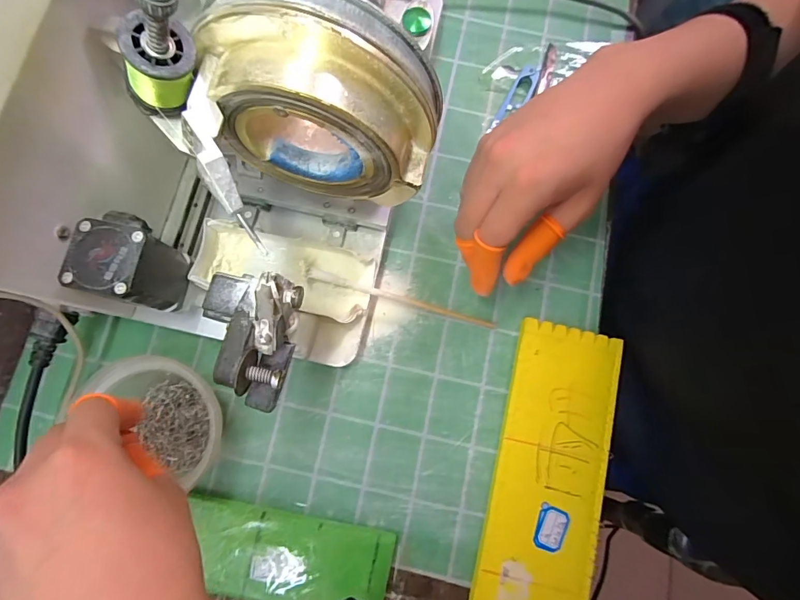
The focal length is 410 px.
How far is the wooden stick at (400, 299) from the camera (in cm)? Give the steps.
Edge pixels: (307, 274), (492, 323)
True size ≈ 15.2 cm
Size in the image = √((492 - 307)² + (323 - 274)²) = 191 px
Depth = focal length × true size / size in the image = 410 × 15.2 / 191 = 32.6 cm
